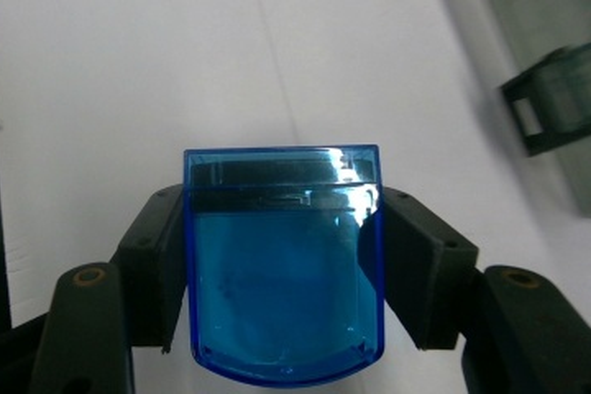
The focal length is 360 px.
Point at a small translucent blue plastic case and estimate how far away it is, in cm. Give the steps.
Position in the image: (283, 202)
Edges: (189, 269), (381, 265)
Size in pixels = √((381 − 189)² + (269 − 265)²) = 192 px
Physical size ≈ 4.7 cm
Distance = focal length × physical size / size in pixels = 360 × 4.7 / 192 = 8.8 cm
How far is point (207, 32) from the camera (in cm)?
15.8
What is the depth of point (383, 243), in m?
0.087
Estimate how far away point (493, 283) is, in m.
0.066
